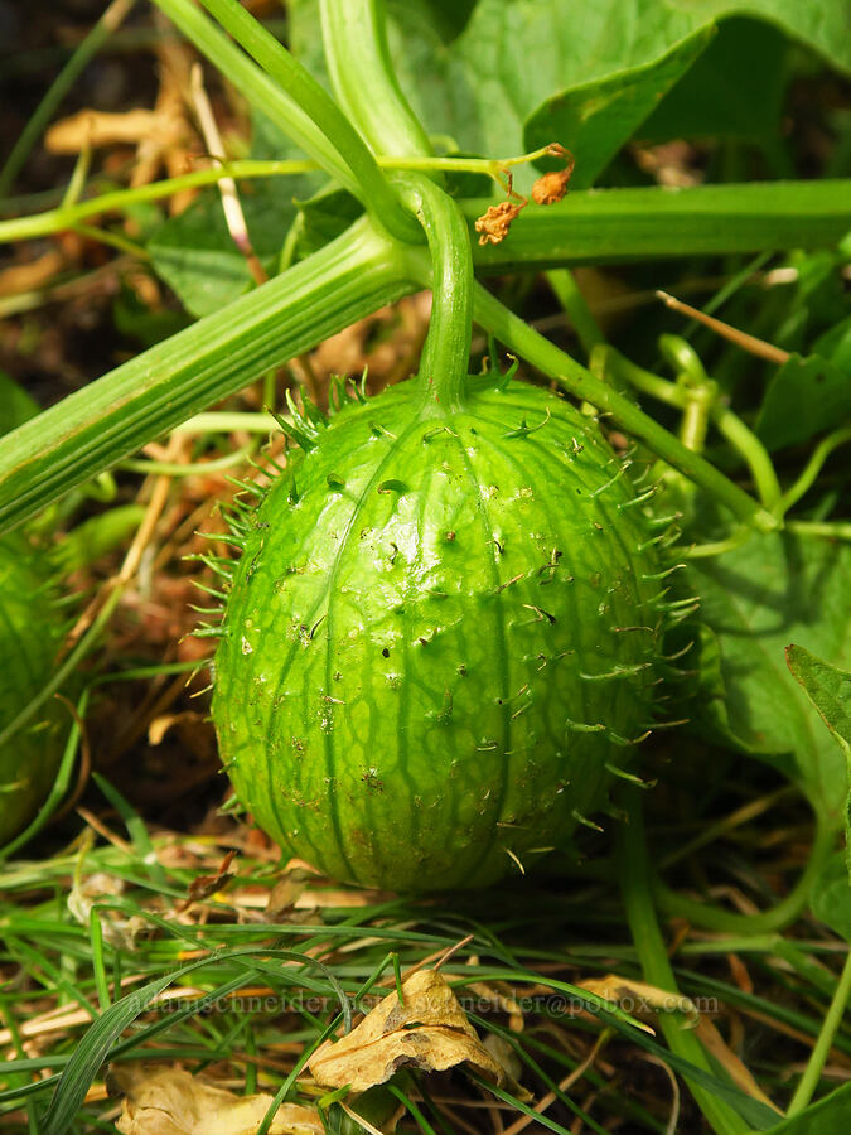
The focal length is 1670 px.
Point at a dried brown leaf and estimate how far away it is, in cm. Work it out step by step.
Location: (406, 1041)
Edges: (308, 1066), (472, 1025)
Apparent size = sqrt((472 - 308)^2 + (1066 - 1025)^2) = 169 px
Actual size ≈ 1.6 cm
Distance = focal length * actual size / apparent size = 1670 * 1.6 / 169 = 15.8 cm
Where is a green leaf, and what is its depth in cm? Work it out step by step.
Location: (211, 240)
Edges: (178, 295), (296, 151)
Apparent size = sqrt((296 - 178)^2 + (295 - 151)^2) = 186 px
Actual size ≈ 2.3 cm
Distance = focal length * actual size / apparent size = 1670 * 2.3 / 186 = 20.7 cm
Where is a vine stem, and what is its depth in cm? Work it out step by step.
Location: (613, 406)
Edges: (414, 250), (777, 527)
Apparent size = sqrt((777 - 414)^2 + (527 - 250)^2) = 457 px
Actual size ≈ 4.6 cm
Distance = focal length * actual size / apparent size = 1670 * 4.6 / 457 = 16.8 cm
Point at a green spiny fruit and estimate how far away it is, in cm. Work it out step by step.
Location: (440, 637)
Edges: (349, 879), (531, 387)
Apparent size = sqrt((531 - 349)^2 + (879 - 387)^2) = 525 px
Actual size ≈ 4.8 cm
Distance = focal length * actual size / apparent size = 1670 * 4.8 / 525 = 15.3 cm
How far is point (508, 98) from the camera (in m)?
0.199
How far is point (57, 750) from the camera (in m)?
0.188
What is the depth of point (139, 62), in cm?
26.5
